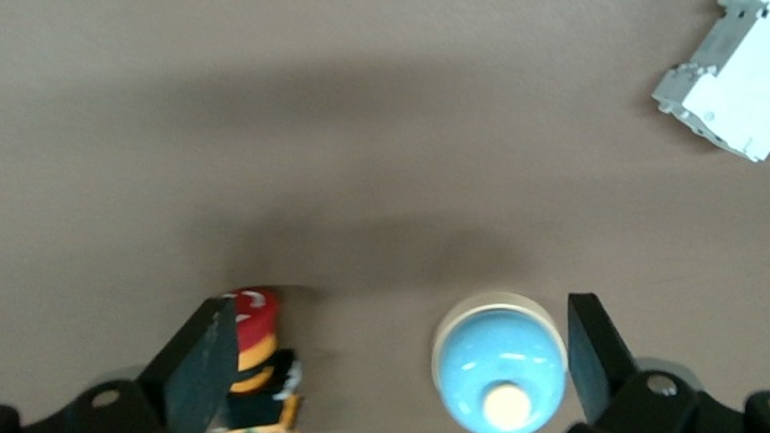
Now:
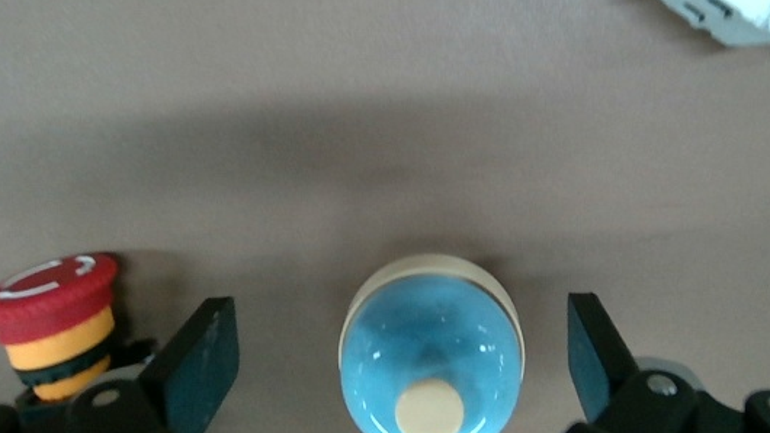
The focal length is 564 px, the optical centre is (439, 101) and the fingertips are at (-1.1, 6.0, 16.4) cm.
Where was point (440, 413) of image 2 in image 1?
[514, 406]
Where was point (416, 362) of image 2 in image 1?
[494, 371]
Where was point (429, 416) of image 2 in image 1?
[505, 407]
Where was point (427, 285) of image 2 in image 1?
[499, 317]
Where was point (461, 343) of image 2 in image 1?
[524, 357]
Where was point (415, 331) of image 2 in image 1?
[492, 349]
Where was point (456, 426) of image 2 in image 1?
[525, 415]
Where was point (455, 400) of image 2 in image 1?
[523, 397]
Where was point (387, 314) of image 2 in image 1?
[472, 337]
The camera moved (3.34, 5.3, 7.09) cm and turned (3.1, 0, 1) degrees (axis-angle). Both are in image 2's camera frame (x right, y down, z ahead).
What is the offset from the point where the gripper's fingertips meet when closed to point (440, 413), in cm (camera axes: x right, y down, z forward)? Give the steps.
In image 1: (514, 406)
Lens distortion: small
With the camera's turn undone = (514, 406) rotated by (-3.1, 0, -1) degrees = (522, 445)
Shift in x = 522 - 440 = 82 px
Pixels from centre = 522 - 439 = 83 px
Depth = (focal length * move right - pixels from centre * move ahead) / shift = (564 * 3.34 - 83 * 7.09) / 82 = (1883.76 - 588.47) / 82 = 1295.29 / 82 = 15.8 cm
Right of the camera = (x - centre x) * depth / focal length = (440 - 439) * 15.8 / 564 = 0.0 cm
Down from the camera = (y - centre y) * depth / focal length = (413 - 101) * 15.8 / 564 = 8.7 cm
Offset = (right, down, depth) - fingertips = (0.0, 8.7, 15.8) - (-1.1, 6.0, 16.4) = (1.1, 2.7, -0.6) cm
Between the fingers? no
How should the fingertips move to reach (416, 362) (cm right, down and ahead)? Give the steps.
In image 1: (494, 371)
Lens distortion: small
With the camera's turn undone = (494, 371) rotated by (-3.1, 0, -1) degrees = (501, 408)
Shift in x = 501 - 416 = 85 px
Pixels from centre = 501 - 439 = 62 px
Depth = (focal length * move right - pixels from centre * move ahead) / shift = (564 * 3.34 - 62 * 7.09) / 85 = (1883.76 - 439.58) / 85 = 1444.18 / 85 = 17.0 cm
Right of the camera = (x - centre x) * depth / focal length = (416 - 439) * 17.0 / 564 = -0.7 cm
Down from the camera = (y - centre y) * depth / focal length = (362 - 101) * 17.0 / 564 = 7.9 cm
Offset = (right, down, depth) - fingertips = (-0.7, 7.9, 17.0) - (-1.1, 6.0, 16.4) = (0.4, 1.9, 0.6) cm
Between the fingers? no
